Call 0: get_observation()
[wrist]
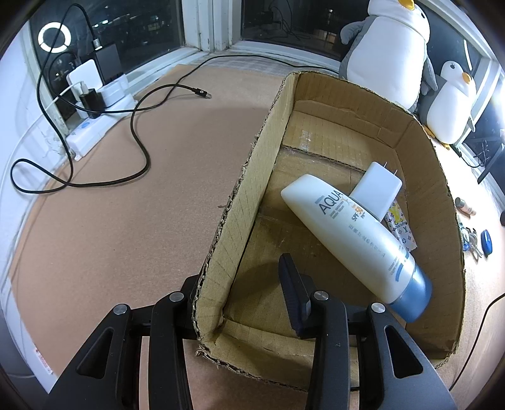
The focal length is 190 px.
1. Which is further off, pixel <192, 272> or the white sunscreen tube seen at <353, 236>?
Pixel <192, 272> is farther.
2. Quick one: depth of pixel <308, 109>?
That's 214 millimeters.
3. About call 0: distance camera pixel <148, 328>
Approximately 62 millimeters.
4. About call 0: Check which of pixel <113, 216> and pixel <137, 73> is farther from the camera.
Pixel <137, 73> is further.
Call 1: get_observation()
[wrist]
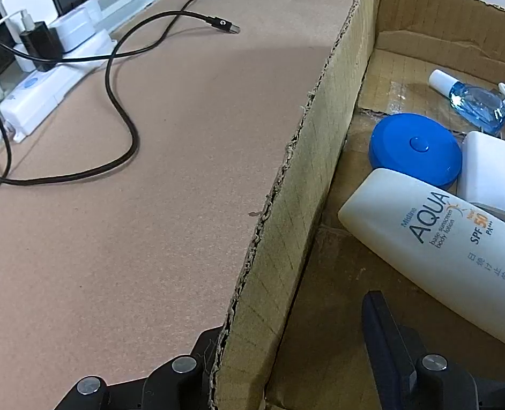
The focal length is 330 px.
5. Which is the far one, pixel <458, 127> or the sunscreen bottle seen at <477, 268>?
Pixel <458, 127> is the more distant one.
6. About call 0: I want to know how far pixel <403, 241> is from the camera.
129 millimeters.
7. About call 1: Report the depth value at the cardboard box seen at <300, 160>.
Roughly 100 millimeters from the viewpoint.
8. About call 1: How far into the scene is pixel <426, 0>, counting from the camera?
Close to 173 millimeters.
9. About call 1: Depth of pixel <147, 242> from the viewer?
Roughly 161 millimeters.
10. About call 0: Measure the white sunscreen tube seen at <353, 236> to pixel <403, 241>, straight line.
Approximately 74 millimeters.
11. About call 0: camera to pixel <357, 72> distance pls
Close to 249 millimeters.
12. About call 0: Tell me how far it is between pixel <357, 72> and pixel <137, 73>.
Looks like 426 millimeters.
